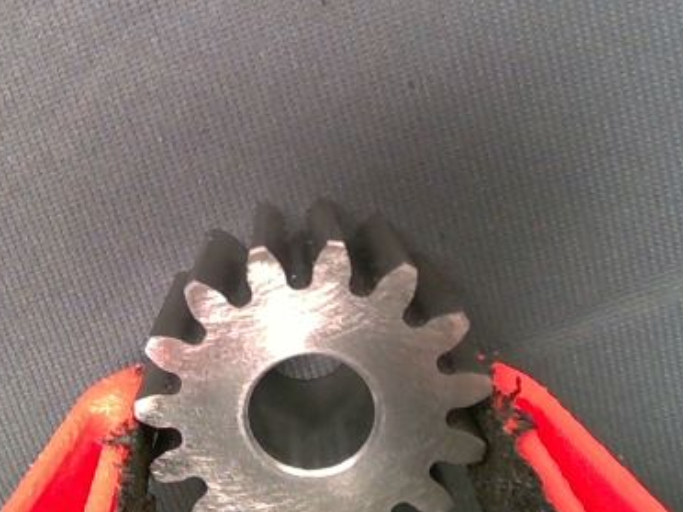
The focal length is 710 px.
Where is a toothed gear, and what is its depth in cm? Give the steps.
Location: (346, 320)
Edges: (197, 266), (399, 501)
Size in the image = sqrt((399 - 197)^2 + (501 - 266)^2) = 310 px
Actual size: about 3.7 cm
Depth = focal length * actual size / size in the image = 710 * 3.7 / 310 = 8.5 cm
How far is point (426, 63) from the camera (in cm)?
9.9
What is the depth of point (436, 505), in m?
0.084
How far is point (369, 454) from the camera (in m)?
0.082
